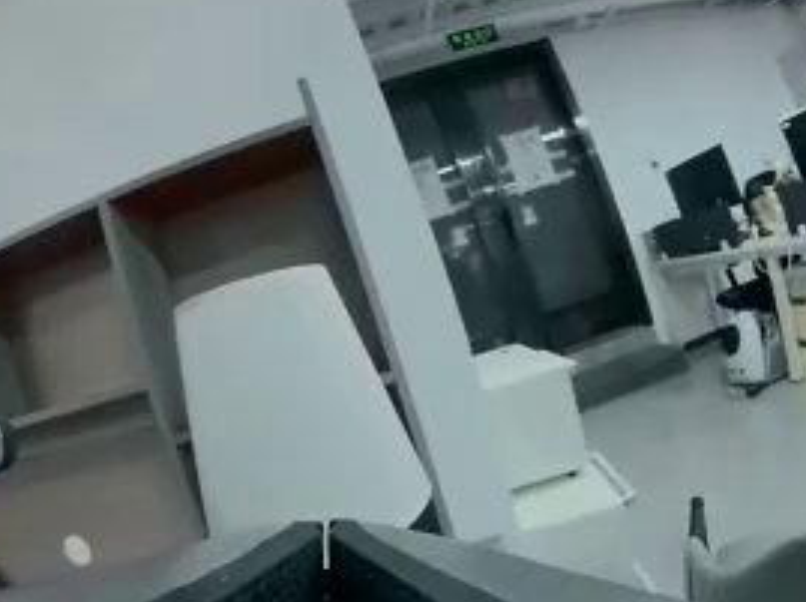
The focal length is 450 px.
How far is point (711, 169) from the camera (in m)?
2.165
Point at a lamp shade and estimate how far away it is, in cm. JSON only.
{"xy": [295, 417], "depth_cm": 25.7}
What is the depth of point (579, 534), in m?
0.777
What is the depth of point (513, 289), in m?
3.125
